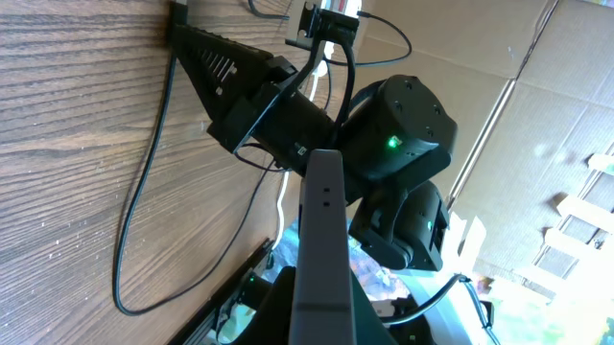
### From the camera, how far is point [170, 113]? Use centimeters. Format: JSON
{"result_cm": 29.3}

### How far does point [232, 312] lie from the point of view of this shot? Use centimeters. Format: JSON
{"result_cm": 62.0}

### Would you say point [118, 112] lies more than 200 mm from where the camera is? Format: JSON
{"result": true}

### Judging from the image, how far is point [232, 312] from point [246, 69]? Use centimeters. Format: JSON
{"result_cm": 53.5}

